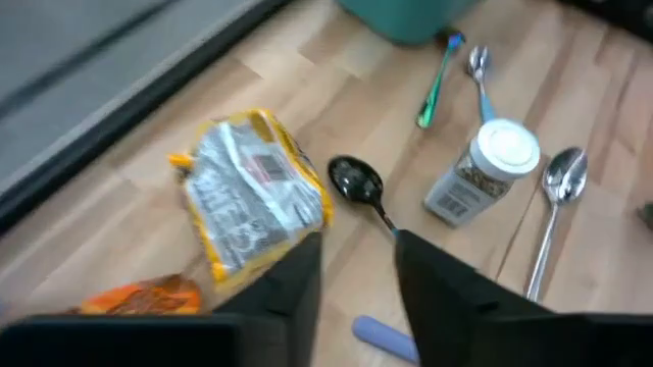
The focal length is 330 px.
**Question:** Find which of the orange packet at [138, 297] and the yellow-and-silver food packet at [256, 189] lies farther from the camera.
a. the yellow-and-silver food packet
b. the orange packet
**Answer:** a

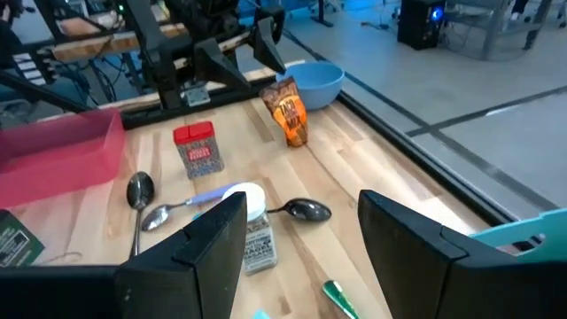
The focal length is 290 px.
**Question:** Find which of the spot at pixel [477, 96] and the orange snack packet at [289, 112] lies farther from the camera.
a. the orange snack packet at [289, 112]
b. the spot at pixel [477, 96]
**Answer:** b

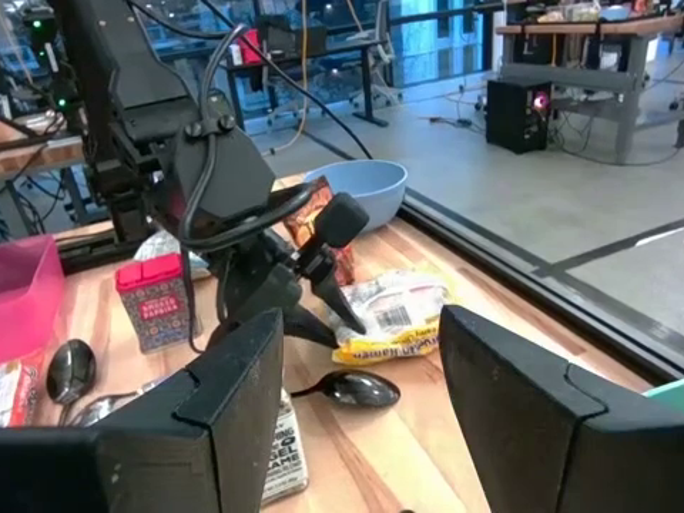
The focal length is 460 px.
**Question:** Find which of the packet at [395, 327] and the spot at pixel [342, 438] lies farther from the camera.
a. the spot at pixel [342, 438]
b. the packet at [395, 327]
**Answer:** b

